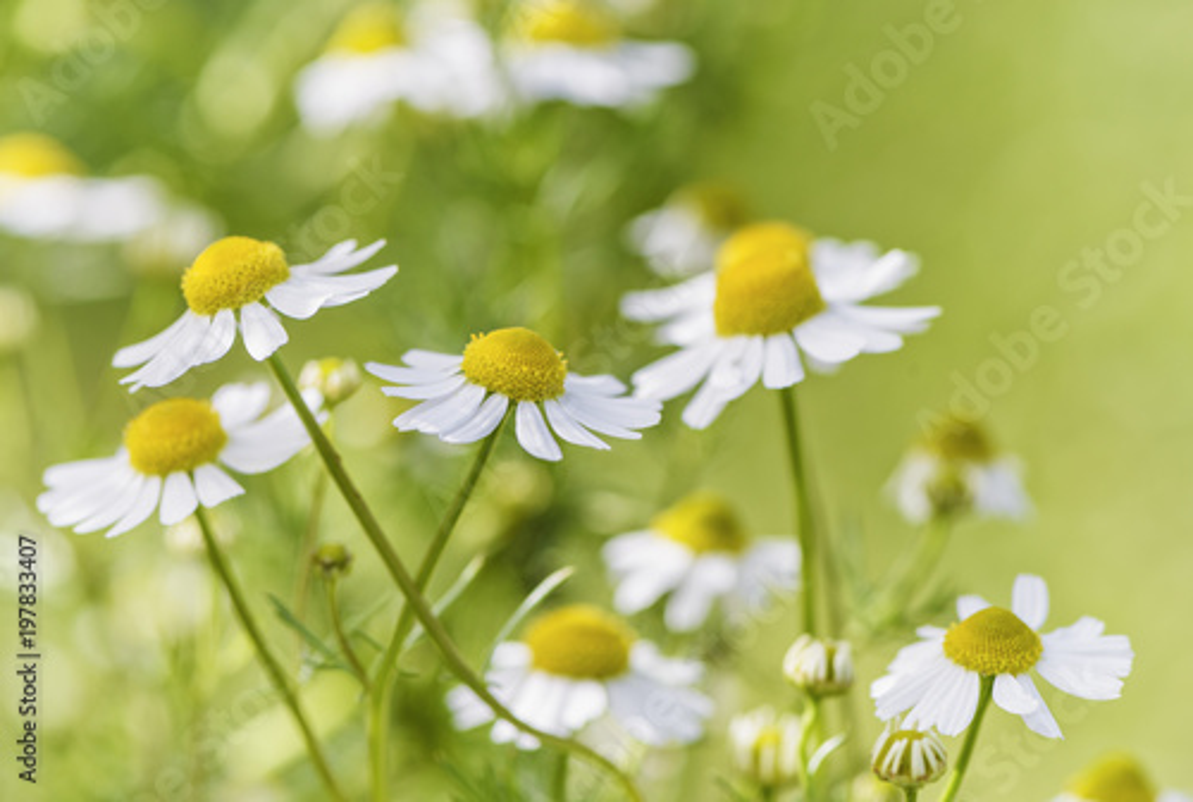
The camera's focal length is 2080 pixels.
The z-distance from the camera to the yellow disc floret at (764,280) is 16 cm.
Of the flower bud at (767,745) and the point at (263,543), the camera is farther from the point at (263,543).
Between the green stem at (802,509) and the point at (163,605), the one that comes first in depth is the green stem at (802,509).
